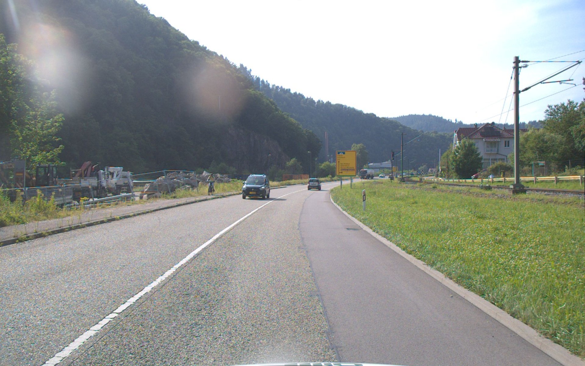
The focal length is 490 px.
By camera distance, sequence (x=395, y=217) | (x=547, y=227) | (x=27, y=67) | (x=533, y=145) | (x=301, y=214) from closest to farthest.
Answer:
1. (x=547, y=227)
2. (x=395, y=217)
3. (x=301, y=214)
4. (x=27, y=67)
5. (x=533, y=145)

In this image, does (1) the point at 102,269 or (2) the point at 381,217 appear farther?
(2) the point at 381,217

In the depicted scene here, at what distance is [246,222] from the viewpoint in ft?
58.8

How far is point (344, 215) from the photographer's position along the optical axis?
22409 mm

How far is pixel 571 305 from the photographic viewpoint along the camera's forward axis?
5356 mm

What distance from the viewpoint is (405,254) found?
1024cm

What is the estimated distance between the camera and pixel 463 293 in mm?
6749

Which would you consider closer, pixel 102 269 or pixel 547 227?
pixel 102 269

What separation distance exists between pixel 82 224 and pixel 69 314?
9.99 metres

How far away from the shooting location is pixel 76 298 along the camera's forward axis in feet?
20.9

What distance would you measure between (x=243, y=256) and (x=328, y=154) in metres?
51.0

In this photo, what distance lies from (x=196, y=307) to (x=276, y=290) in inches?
56.5

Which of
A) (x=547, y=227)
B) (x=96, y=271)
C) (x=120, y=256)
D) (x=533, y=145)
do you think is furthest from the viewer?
(x=533, y=145)

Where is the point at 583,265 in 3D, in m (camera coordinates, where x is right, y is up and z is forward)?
(4.59, -1.30, 7.88)

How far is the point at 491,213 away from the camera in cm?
1662

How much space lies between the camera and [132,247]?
11.0 m

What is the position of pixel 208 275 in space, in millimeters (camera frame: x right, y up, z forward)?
(-1471, -1497, 8127)

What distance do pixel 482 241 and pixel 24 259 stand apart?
30.2 feet

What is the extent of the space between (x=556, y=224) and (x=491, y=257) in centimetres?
568

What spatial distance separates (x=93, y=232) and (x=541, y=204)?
55.1ft

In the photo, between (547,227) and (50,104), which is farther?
(50,104)

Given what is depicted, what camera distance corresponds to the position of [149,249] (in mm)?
10794

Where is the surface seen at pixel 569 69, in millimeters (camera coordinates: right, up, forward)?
(15900, 6127, 28696)
